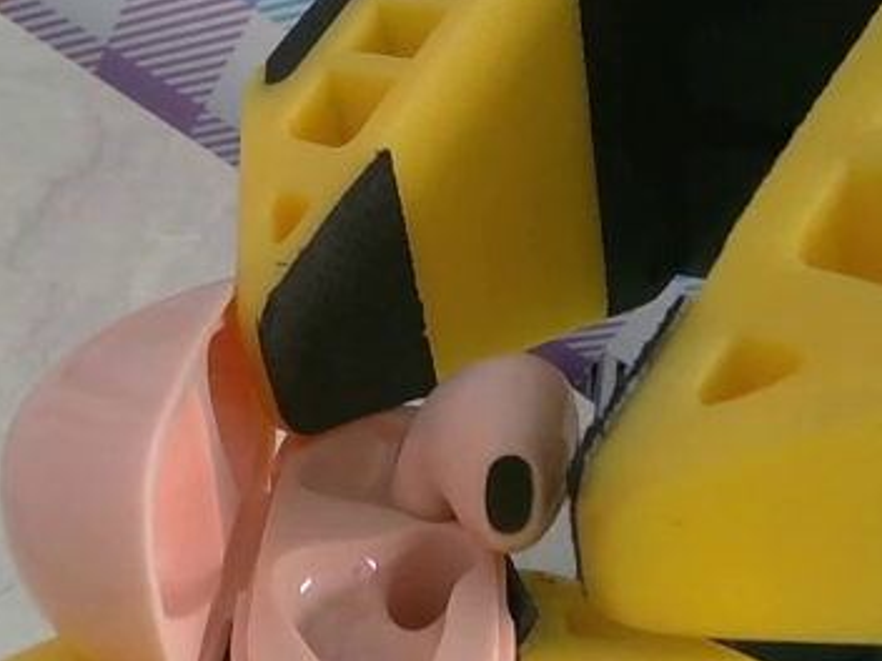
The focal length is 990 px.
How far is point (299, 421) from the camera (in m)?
0.089
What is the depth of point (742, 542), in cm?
6.4
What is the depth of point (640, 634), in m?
0.073
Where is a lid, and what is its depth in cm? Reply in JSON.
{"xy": [139, 451], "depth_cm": 6.3}
